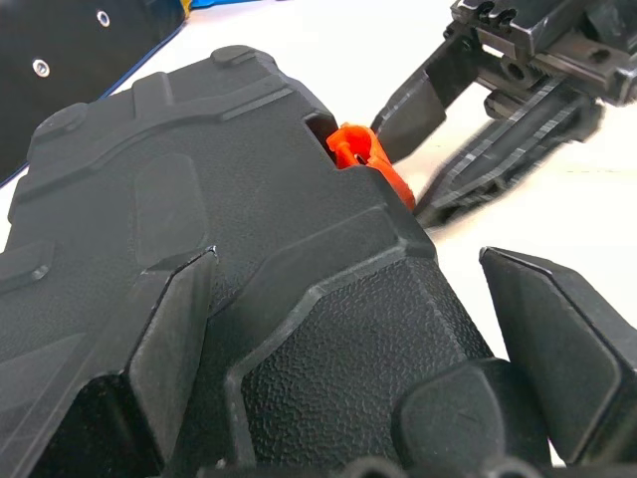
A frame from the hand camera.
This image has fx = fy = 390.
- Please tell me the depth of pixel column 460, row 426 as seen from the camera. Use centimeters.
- 7.4 cm.
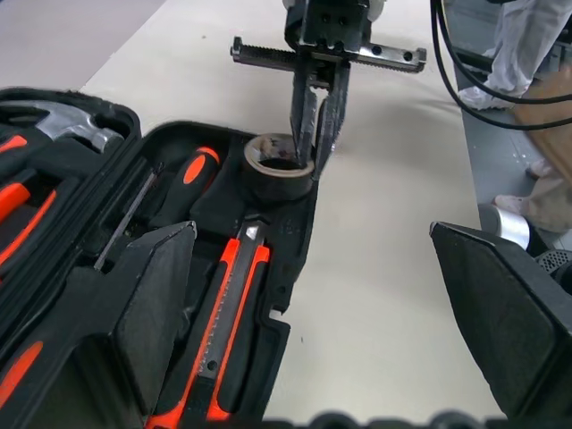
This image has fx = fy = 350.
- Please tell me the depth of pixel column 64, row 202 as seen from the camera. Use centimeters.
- 22.5 cm.
